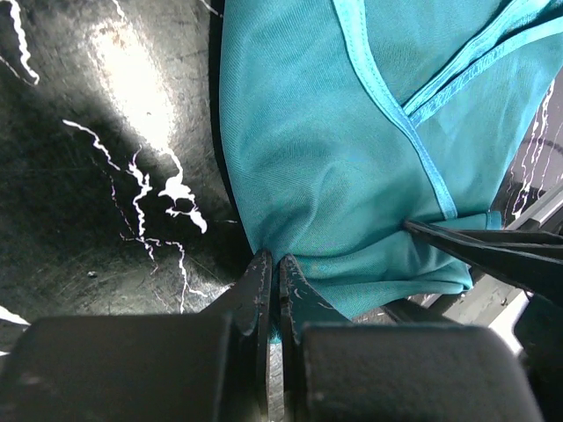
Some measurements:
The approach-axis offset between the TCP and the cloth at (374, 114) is 5cm.
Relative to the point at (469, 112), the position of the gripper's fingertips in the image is lower.
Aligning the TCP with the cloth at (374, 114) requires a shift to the right.
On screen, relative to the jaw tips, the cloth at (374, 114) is higher.
